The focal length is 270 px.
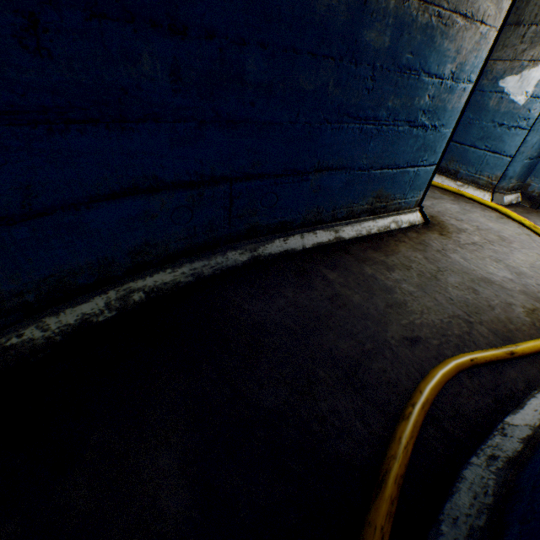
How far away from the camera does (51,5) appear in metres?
0.84

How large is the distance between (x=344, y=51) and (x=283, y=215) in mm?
1020

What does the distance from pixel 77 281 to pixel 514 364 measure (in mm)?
2356

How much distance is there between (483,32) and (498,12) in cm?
14

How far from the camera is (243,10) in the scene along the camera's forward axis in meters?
1.20

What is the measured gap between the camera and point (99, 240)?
1.29 metres

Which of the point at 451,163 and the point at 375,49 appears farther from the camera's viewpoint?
the point at 451,163

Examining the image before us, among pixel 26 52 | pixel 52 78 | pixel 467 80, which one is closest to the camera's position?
pixel 26 52

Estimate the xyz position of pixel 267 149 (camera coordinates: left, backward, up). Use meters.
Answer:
(0.01, -1.64, 0.73)

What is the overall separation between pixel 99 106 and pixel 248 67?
72 cm

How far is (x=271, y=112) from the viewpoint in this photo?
1.52 meters

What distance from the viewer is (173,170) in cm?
137

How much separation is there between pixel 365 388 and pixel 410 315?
2.27 feet

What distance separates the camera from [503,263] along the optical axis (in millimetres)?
2453

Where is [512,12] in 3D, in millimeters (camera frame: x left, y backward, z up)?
(-2904, -3232, 3086)

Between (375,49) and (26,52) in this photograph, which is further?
(375,49)

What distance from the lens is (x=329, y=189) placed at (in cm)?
210

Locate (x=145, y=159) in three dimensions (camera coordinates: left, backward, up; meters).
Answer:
(0.58, -1.26, 0.51)

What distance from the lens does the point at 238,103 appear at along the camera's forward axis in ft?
4.59

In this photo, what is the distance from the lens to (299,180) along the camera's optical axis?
190 cm

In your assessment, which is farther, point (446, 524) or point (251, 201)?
point (251, 201)

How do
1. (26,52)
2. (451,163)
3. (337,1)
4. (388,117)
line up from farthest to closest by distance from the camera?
(451,163)
(388,117)
(337,1)
(26,52)

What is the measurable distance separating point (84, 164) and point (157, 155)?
1.01 ft
